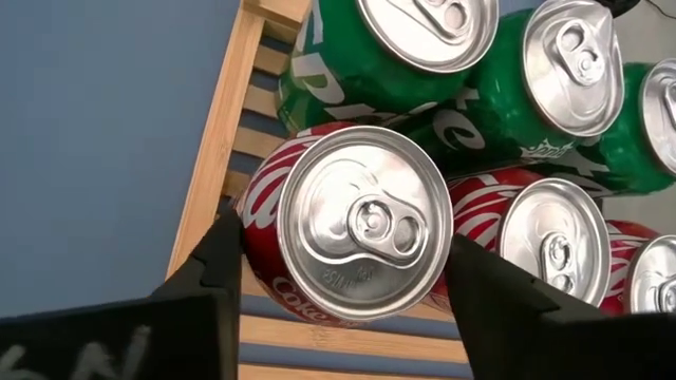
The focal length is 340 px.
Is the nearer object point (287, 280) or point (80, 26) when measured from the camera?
point (287, 280)

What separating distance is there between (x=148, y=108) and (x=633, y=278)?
231 millimetres

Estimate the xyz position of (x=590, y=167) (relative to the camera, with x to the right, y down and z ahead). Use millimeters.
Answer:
(118, -11, 159)

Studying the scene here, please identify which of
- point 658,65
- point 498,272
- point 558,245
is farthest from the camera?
point 658,65

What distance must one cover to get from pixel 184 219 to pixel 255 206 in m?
0.099

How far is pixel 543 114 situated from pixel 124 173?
197 mm

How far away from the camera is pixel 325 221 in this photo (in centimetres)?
8.5

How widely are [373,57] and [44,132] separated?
6.87 inches

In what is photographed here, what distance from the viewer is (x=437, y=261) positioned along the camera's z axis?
90 millimetres

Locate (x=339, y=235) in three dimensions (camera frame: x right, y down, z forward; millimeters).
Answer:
(0, 11, 85)

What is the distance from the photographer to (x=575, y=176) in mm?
169

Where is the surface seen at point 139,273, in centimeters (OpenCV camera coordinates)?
(-10.5, 4.3, 17.9)

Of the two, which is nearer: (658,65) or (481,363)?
(481,363)

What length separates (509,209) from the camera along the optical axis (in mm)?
100

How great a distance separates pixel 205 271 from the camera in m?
0.070

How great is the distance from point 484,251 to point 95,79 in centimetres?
20.8

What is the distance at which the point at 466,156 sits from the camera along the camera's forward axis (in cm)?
15.5

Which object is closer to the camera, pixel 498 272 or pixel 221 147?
pixel 498 272

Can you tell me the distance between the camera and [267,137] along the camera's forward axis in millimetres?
201

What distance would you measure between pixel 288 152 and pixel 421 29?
0.054 meters

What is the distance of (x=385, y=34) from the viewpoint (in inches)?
3.82

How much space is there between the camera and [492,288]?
0.243 ft

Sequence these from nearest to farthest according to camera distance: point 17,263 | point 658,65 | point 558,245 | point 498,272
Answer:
point 498,272
point 558,245
point 658,65
point 17,263
